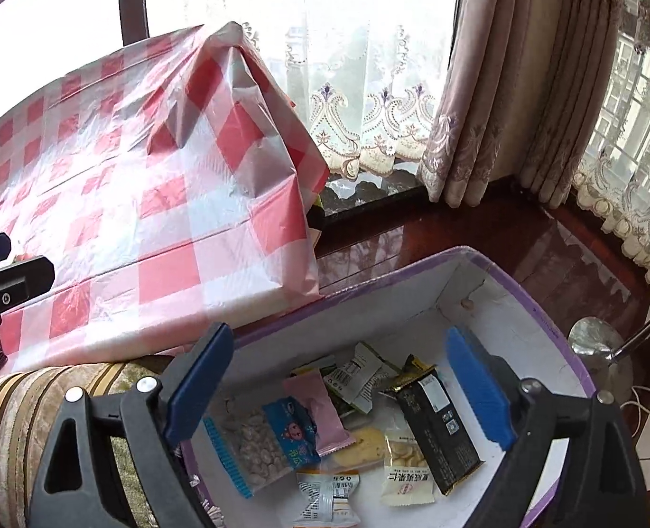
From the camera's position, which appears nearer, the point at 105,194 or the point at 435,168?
the point at 105,194

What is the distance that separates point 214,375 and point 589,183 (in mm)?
1697

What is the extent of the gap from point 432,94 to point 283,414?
44.98 inches

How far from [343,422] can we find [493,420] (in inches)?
9.18

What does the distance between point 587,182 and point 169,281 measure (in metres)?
1.71

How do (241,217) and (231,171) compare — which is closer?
(241,217)

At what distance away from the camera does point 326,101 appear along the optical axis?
0.86 meters

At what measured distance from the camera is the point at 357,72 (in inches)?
30.80

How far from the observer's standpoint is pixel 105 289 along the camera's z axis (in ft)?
0.67

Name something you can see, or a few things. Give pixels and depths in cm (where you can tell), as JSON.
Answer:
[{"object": "black bar", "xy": [436, 429], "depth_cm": 23.6}, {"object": "orange-and-white packet", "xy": [327, 500]}, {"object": "cream packet", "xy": [405, 472], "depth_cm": 22.3}, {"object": "striped cushion", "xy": [28, 405]}, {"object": "pink packet", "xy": [322, 405], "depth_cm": 25.3}]

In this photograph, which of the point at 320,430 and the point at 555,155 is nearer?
the point at 320,430

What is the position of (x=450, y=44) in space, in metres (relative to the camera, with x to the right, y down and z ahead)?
(0.450, -0.795, 0.769)

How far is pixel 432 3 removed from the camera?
623 millimetres

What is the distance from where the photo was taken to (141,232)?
9.68 inches

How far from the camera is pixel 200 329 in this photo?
193 mm

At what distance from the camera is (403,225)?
118.2 centimetres

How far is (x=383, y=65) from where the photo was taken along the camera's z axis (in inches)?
30.38

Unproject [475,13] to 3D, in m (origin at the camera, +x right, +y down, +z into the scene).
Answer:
(0.430, -0.724, 0.527)
